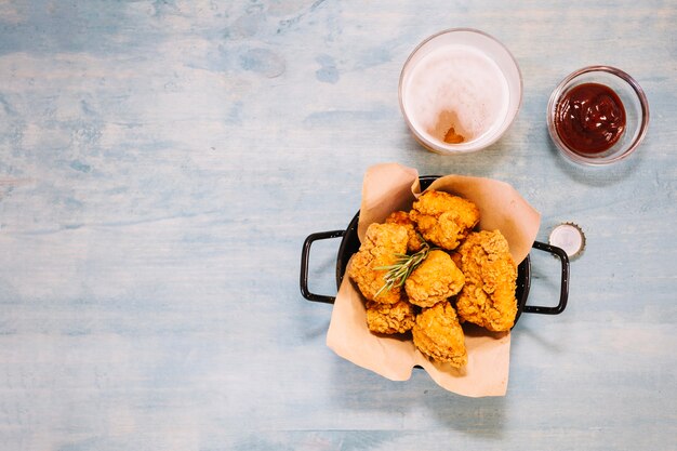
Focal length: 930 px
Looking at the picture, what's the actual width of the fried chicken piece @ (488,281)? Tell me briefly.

About 1.6 in.

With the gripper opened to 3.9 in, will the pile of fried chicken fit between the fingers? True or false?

False

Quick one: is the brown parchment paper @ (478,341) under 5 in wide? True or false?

False

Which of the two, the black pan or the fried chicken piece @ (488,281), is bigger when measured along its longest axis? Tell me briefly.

The black pan is bigger.

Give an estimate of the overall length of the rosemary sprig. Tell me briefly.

It comes to about 2.3 in.

